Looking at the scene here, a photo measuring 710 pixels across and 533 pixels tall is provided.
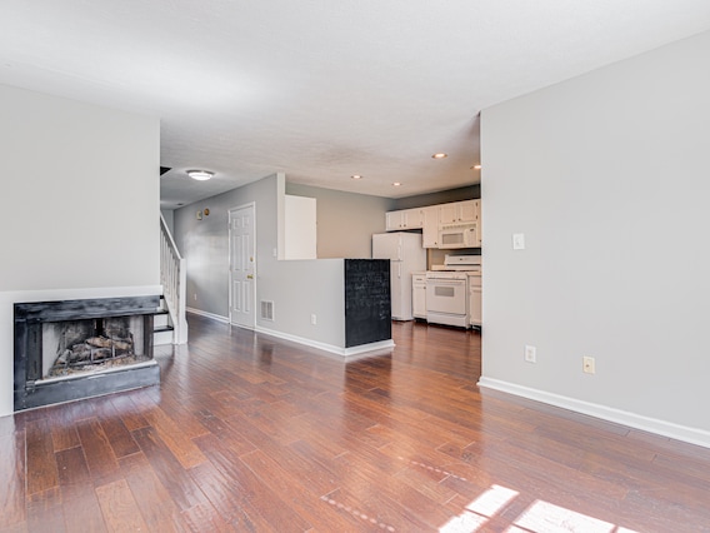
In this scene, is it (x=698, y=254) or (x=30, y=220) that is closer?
(x=698, y=254)

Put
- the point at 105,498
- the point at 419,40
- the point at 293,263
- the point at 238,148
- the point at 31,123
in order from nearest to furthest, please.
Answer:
the point at 105,498
the point at 419,40
the point at 31,123
the point at 238,148
the point at 293,263

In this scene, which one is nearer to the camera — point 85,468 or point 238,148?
point 85,468

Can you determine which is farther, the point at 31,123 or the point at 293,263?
the point at 293,263

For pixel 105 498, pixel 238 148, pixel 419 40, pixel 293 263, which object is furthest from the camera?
pixel 293 263

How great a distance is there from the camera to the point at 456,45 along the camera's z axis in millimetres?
2352

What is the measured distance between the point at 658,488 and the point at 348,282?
325 cm

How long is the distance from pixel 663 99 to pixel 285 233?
451cm

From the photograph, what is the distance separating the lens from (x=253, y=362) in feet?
13.7

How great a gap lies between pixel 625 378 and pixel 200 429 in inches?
112

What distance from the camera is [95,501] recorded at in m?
1.73

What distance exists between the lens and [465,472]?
1978 millimetres

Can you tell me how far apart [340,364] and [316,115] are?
8.24 ft

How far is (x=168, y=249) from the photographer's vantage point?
18.8 feet

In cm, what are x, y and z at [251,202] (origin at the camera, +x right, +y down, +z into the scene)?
(-170, -106, 625)

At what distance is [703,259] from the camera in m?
2.30

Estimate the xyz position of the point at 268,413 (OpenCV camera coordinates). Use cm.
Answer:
(-63, 106, 275)

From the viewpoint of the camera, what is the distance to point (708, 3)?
2.01m

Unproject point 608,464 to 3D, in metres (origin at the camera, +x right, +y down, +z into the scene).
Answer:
(1.35, 1.06, 2.06)

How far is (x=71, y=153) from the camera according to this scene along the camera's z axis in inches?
121

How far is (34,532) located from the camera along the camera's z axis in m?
1.53

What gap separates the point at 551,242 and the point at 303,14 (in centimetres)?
229

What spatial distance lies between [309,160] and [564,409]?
390 cm
